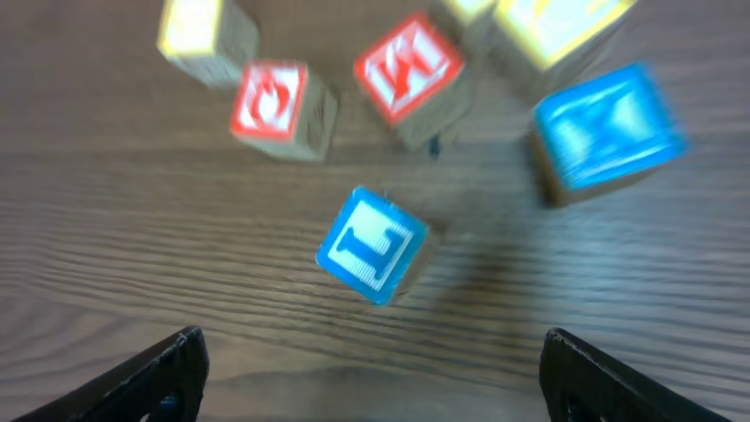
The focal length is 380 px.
> How far do I need to slide sideways to line up with the yellow-faced wooden cube near (x=209, y=35)? No need to be exact.
72 mm left
> From the camera, how far is the red-marked wooden cube near (x=287, y=104)? No need to be exact.
approximately 146 mm
> Does the red-marked wooden cube near (x=287, y=104) appear on the left or right relative to the tool tip?
left
> Determine if the end effector, advanced 23 mm along its pointing direction, would still be short of the blue-L wooden cube near (x=379, y=245). Write 1 for yes and 0 for no.
1
> What's the planar correction from the current tool axis to the blue-L wooden cube near (x=379, y=245)? No need to be exact.
2 mm right / 9 mm up
> Robot, how far up or down in your own frame do you need to shift to line up with the red-marked wooden cube near (x=287, y=104)? No need to be exact.
47 mm up
